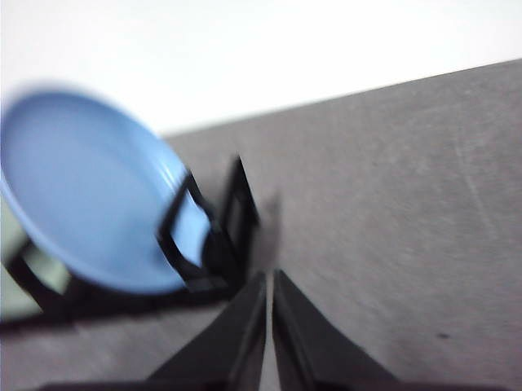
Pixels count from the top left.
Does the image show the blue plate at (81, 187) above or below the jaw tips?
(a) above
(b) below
a
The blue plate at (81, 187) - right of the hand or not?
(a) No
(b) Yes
a
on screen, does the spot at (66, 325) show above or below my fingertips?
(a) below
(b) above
a
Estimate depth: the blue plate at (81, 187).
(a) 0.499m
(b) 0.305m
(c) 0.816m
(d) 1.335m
b
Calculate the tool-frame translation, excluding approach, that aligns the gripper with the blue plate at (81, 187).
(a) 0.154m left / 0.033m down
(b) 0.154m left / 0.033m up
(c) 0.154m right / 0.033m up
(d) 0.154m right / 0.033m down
a
